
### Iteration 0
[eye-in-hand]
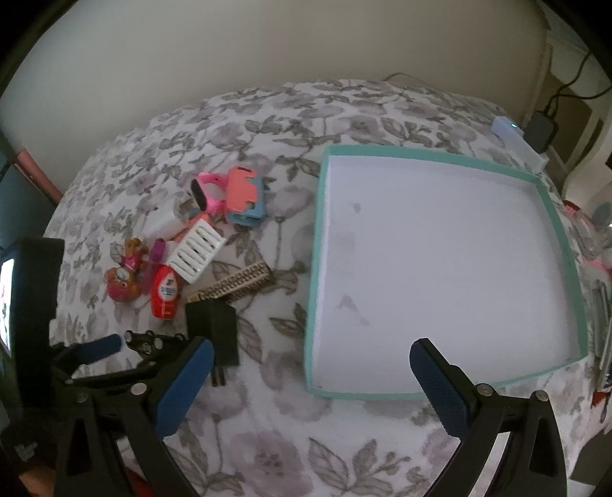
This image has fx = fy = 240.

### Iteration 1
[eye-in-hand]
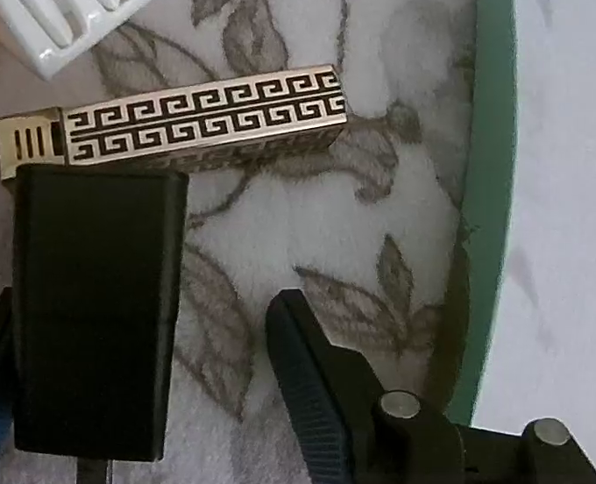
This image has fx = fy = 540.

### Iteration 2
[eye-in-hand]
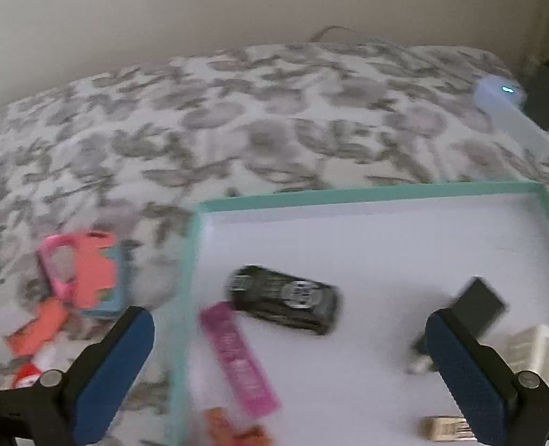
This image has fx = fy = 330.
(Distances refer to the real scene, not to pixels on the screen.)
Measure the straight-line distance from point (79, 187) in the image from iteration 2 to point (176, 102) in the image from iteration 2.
approximately 152 mm


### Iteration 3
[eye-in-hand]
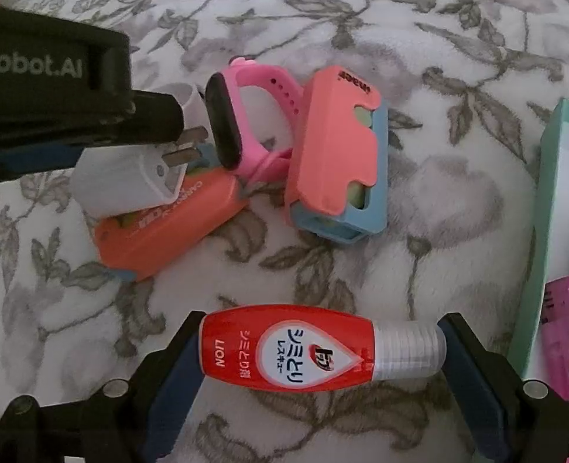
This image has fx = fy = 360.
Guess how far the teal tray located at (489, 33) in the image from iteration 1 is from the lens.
approximately 142 mm

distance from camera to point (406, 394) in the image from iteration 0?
approximately 128 mm

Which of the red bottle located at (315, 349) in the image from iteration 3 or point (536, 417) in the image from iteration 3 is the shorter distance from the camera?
point (536, 417) in the image from iteration 3

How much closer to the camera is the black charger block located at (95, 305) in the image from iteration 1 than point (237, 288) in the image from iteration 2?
129 mm

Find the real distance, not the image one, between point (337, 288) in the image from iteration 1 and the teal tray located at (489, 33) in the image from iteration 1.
approximately 83 mm

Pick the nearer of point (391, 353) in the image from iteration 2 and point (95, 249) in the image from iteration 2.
point (391, 353) in the image from iteration 2

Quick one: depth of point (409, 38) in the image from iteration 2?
approximately 413 mm

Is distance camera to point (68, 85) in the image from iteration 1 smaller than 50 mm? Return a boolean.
false

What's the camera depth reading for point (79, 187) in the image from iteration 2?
approximately 309 mm

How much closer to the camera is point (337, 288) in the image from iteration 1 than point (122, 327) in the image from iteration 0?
72 mm

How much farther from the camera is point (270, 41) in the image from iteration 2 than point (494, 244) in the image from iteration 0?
256 mm

